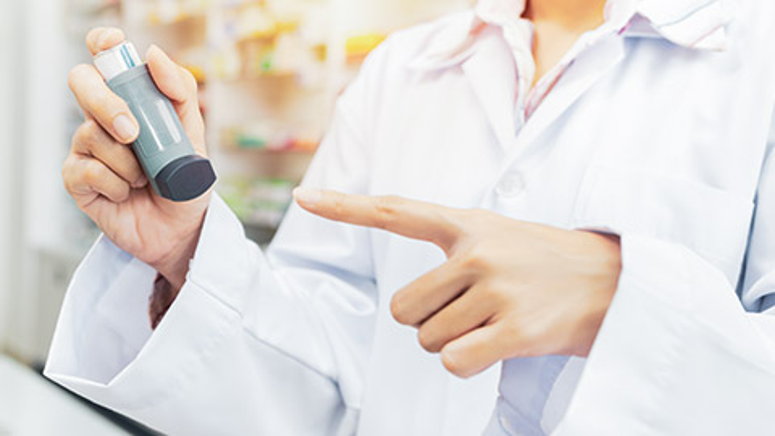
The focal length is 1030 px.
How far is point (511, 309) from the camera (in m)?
0.410
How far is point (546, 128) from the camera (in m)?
0.546
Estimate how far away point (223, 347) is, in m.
0.546
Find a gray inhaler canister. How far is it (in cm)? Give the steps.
Position in the image: (155, 128)
Edge pixels: (112, 49), (194, 197)
Apparent size = √((194 - 112)² + (197 - 49)²) = 169 px
Actual size ≈ 8.0 cm
Distance = focal length · actual size / apparent size = 1030 · 8.0 / 169 = 48.8 cm
